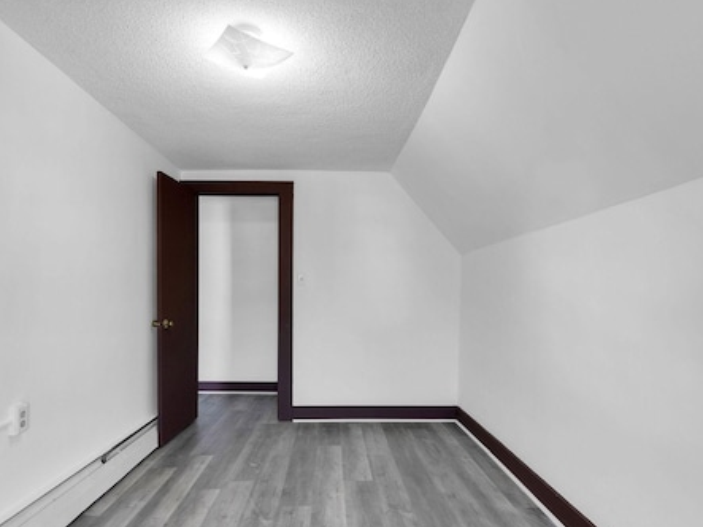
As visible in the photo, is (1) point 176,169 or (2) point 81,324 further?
(1) point 176,169

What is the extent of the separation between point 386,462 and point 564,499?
110cm

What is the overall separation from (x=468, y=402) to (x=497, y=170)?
1.95 metres

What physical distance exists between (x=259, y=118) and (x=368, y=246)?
1515 mm

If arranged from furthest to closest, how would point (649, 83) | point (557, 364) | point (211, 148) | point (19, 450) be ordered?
point (211, 148), point (557, 364), point (19, 450), point (649, 83)

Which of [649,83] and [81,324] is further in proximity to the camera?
[81,324]

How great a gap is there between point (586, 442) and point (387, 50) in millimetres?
1937

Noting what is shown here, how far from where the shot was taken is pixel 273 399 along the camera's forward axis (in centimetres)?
435

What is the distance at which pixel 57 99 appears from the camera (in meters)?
2.04

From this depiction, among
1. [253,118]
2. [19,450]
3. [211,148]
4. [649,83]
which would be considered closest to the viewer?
[649,83]

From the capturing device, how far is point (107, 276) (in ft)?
7.89

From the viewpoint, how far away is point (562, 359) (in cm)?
204

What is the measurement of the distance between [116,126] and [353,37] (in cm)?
165

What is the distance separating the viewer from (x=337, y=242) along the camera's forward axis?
3.69m

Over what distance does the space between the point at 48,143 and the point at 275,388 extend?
3.30 m

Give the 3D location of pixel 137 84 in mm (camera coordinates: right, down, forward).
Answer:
(-1124, -926, 2199)

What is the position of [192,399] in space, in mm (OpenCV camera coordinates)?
(-1364, 1169, 3436)

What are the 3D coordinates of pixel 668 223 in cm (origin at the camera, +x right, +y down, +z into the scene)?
(105, -13, 143)

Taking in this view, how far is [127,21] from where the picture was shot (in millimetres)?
1697

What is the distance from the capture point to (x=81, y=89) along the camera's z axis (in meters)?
2.24

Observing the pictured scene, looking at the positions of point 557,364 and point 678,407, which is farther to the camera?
point 557,364

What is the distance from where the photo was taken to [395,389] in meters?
3.63

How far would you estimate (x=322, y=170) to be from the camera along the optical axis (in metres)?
3.70
